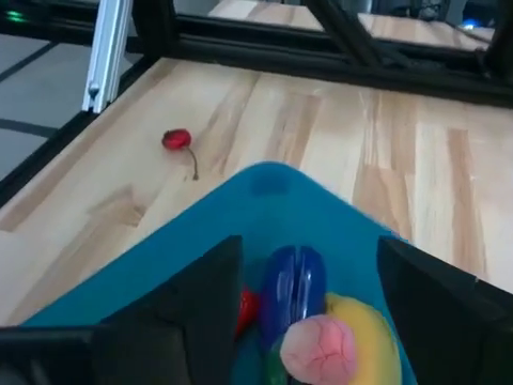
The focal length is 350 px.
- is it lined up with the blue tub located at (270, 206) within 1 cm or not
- No
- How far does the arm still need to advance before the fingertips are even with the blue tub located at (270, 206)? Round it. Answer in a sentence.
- Along where the gripper points, the separation between its tips and the blue tub located at (270, 206) is 0.08 m.
